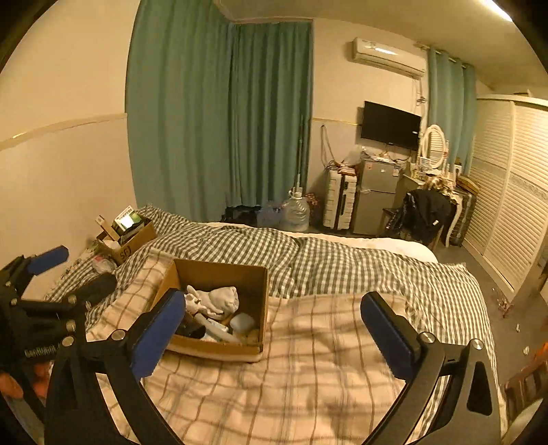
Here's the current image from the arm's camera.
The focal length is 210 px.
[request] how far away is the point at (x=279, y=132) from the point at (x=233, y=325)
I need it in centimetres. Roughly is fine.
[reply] 219 cm
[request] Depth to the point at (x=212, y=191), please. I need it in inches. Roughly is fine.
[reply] 81 in
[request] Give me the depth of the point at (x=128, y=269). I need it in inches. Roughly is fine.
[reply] 21 in
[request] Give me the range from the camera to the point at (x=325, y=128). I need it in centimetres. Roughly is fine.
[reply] 208 cm
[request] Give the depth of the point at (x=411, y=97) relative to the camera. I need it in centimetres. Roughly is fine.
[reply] 168 cm
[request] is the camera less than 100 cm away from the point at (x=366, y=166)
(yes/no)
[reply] no
